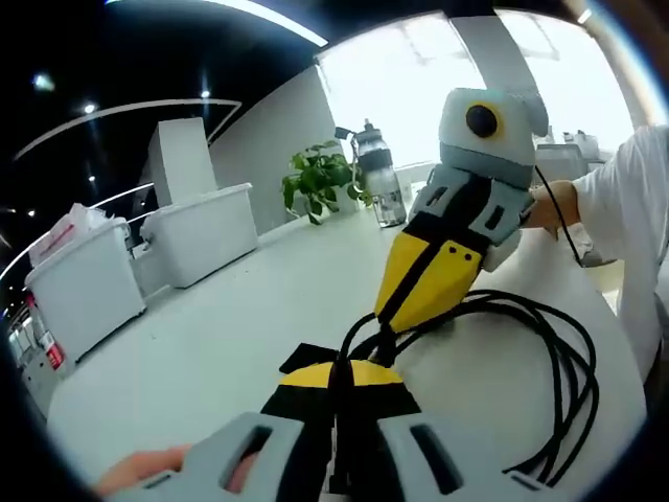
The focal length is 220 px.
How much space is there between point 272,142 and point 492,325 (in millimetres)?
3336

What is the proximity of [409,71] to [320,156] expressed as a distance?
6.020 feet

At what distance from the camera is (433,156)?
1906mm

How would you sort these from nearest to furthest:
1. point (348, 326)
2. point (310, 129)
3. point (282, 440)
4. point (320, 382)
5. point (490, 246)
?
1. point (282, 440)
2. point (320, 382)
3. point (490, 246)
4. point (348, 326)
5. point (310, 129)

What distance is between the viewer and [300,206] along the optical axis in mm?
2788

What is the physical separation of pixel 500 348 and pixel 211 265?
69.6 centimetres

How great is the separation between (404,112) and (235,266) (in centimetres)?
215.8

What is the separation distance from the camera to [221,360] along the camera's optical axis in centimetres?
18.4

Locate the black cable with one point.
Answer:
(558, 387)

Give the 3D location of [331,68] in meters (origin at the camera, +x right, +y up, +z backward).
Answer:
(-0.136, 2.245, -1.956)

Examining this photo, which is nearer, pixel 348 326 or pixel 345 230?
pixel 348 326

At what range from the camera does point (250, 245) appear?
2.385 ft

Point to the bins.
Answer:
(89, 288)

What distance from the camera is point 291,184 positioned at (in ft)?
2.716

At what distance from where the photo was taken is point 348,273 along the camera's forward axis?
1.036 feet

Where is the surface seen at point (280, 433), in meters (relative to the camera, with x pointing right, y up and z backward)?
(-0.018, -0.052, -0.048)

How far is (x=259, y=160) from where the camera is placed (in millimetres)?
3007

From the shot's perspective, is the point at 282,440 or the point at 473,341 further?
the point at 473,341

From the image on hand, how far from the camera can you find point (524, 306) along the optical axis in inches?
5.04
